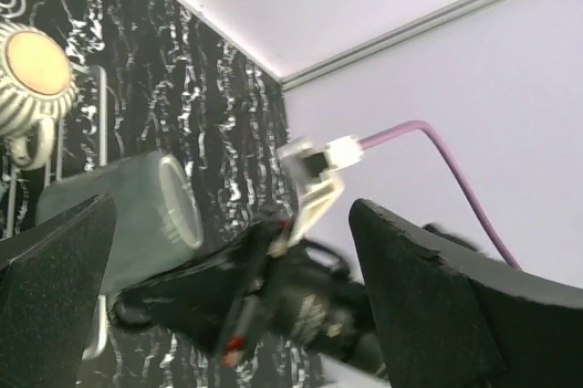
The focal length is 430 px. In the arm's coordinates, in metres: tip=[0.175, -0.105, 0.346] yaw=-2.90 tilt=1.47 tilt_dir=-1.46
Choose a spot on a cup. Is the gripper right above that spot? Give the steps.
Cup: pixel (13, 86)
Spot straight below the gripper: left of the picture
Gap right in the picture ≈ -0.005 m, after correcting for the viewing angle (in raw pixels, the point is right of the landing spot)
Gap up in the picture ≈ 0.168 m
Picture right, in the arm's axes = (cos(yaw), sin(yaw)) = (cos(-2.90), sin(-2.90)) = (-0.971, -0.239)
Picture up, in the arm's axes = (-sin(yaw), cos(yaw)) = (0.239, -0.971)
Move = gap right × picture right + gap up × picture up = -0.005 × (-0.971, -0.239) + 0.168 × (0.239, -0.971) = (0.045, -0.162) m
Goal = tip + move = (0.175, -0.105) + (0.045, -0.162) = (0.220, -0.267) m
Distance to move = √(0.045² + (-0.162)²) = 0.168 m
Lined up (within 0.02 m)? 0.168 ≥ 0.02, so no
